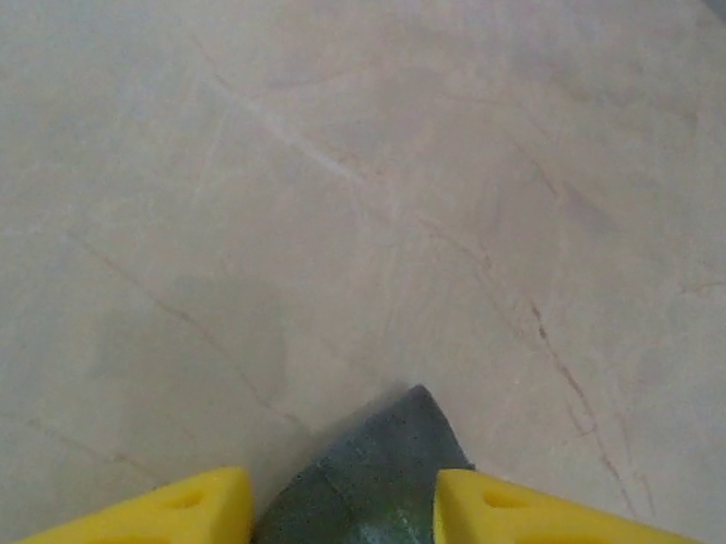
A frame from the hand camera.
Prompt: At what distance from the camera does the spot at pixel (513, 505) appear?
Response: 7.8 cm

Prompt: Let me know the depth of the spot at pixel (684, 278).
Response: 12.0 cm

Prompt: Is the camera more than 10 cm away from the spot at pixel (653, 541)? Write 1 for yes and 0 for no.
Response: 0

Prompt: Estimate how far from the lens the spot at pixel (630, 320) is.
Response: 11.6 cm

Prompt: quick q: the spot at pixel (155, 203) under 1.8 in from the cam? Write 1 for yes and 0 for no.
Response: 0

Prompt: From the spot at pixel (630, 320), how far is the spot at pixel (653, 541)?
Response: 5.6 cm

